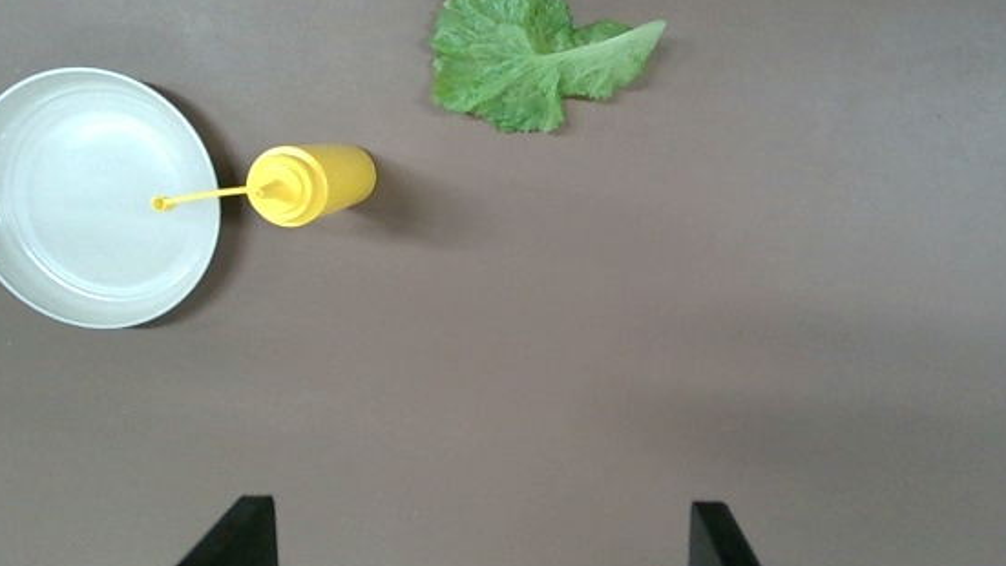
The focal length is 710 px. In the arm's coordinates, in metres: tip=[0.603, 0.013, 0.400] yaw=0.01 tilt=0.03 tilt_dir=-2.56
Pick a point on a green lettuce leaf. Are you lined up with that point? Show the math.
Green lettuce leaf: pixel (513, 55)
Where the gripper would land: (528, 270)
Error right in the picture ≈ -0.007 m
Error up in the picture ≈ 0.162 m
Picture right, in the arm's axes = (cos(yaw), sin(yaw)) = (cos(0.01), sin(0.01)) = (1.000, 0.010)
Picture up, in the arm's axes = (-sin(yaw), cos(yaw)) = (-0.010, 1.000)
Move = error right · picture right + error up · picture up = -0.007 · (1.000, 0.010) + 0.162 · (-0.010, 1.000) = (-0.009, 0.162) m
Target = tip + move = (0.603, 0.013) + (-0.009, 0.162) = (0.594, 0.175) m
Distance to move = √((-0.009)² + 0.162²) = 0.162 m
Lined up (within 0.02 m)? 0.162 ≥ 0.02, so no
